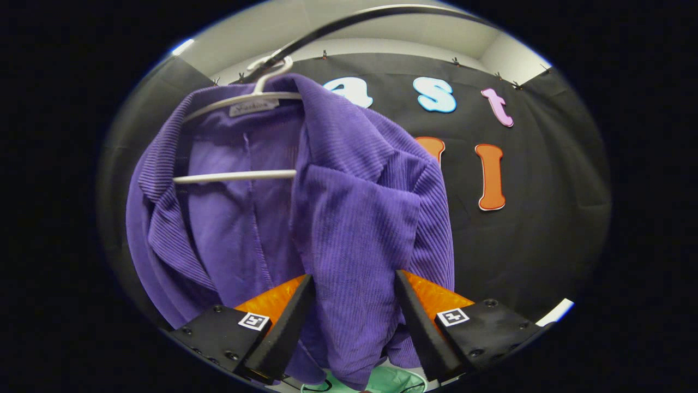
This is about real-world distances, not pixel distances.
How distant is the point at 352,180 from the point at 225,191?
5.17 inches

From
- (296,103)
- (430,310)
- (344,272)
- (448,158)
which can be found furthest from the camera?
(448,158)

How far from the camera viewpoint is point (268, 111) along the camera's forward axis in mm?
151

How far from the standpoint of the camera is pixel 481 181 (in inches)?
22.46

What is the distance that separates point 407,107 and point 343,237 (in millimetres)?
718

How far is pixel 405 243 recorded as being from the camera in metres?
0.129

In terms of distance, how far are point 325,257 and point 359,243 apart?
27mm

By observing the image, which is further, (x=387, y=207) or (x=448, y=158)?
(x=448, y=158)

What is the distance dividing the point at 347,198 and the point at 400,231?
50 millimetres

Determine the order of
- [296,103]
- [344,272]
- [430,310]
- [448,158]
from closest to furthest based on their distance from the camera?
1. [430,310]
2. [344,272]
3. [296,103]
4. [448,158]

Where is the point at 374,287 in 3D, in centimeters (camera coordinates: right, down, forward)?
(1.9, 7.7, 12.0)

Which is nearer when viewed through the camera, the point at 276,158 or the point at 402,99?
the point at 276,158

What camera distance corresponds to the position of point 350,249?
118 millimetres

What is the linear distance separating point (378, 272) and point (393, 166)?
99 mm

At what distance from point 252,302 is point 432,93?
92.4 cm

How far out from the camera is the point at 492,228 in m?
0.562

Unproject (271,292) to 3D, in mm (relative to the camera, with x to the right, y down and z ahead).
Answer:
(-58, 76, 102)

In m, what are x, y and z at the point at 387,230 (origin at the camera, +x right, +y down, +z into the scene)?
(0.028, 0.025, 0.128)

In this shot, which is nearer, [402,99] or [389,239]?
[389,239]

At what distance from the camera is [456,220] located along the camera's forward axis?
1.926ft

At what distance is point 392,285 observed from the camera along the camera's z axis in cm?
12.6

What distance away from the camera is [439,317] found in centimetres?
6.4

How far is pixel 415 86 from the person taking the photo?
604 millimetres
